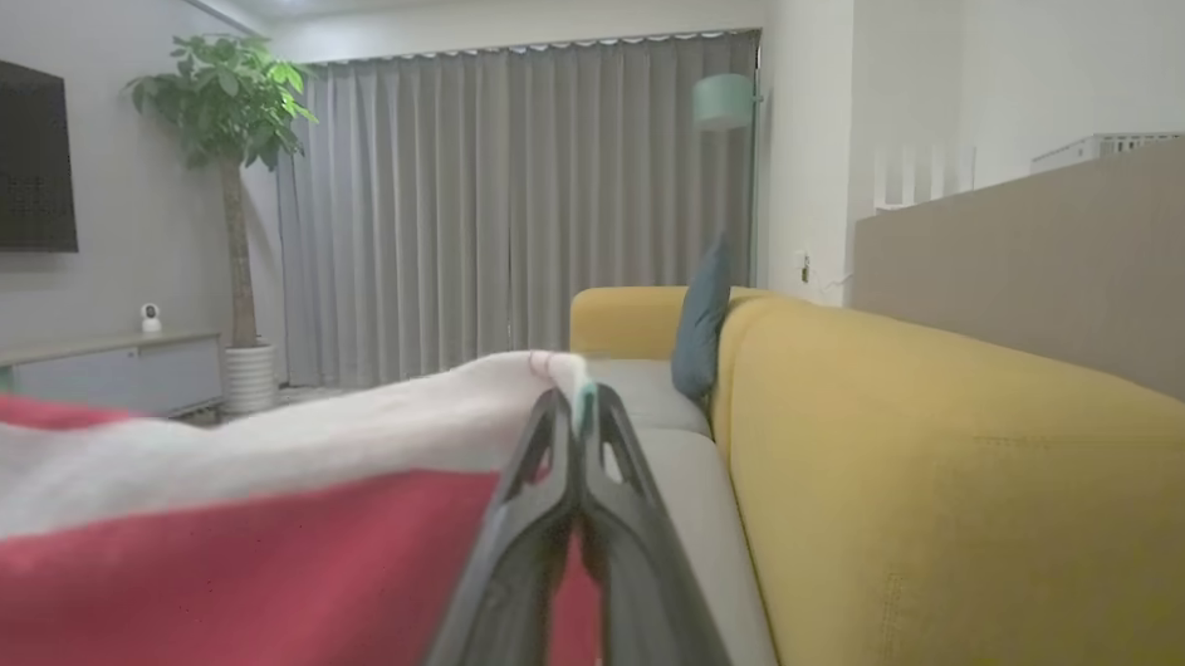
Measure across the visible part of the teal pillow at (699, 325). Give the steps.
True size ≈ 47.5 cm
Opposite edges: (688, 396), (713, 244)
Size in the image = √((713 - 688)² + (396 - 244)²) = 154 px
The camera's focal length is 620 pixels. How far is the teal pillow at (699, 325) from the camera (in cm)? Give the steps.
Depth = focal length × true size / size in the image = 620 × 47.5 / 154 = 191.2 cm
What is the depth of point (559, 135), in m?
3.77
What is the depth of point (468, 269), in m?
3.95
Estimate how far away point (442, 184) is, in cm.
390.8
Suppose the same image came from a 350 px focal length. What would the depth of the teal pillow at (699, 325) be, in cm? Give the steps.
Depth = focal length × true size / size in the image = 350 × 47.5 / 154 = 108.0 cm
